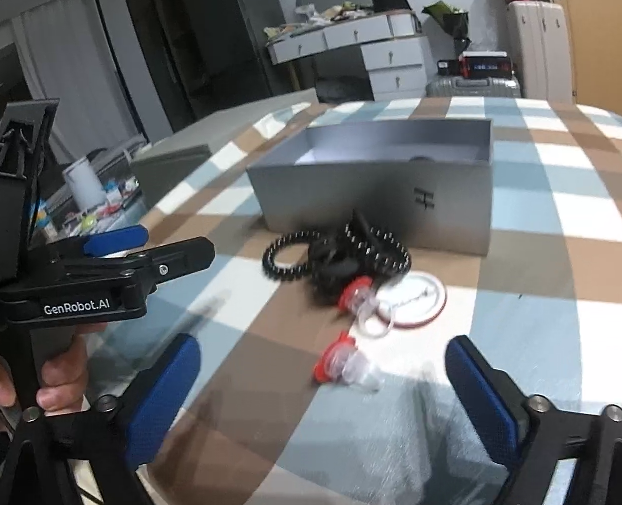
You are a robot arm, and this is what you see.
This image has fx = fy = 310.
point (537, 167) or point (571, 226) farther away: point (537, 167)
estimated depth of point (295, 270) (centimetres): 21.2
point (565, 142) distance from viewpoint (centimetres): 26.6
depth reading for point (77, 150) (centimetres): 239.2
range to point (437, 396) (centimetres): 12.1
viewer distance to point (428, 323) (centimetres): 15.3
3D distance between point (571, 226) and point (437, 396) (centimetres): 16.5
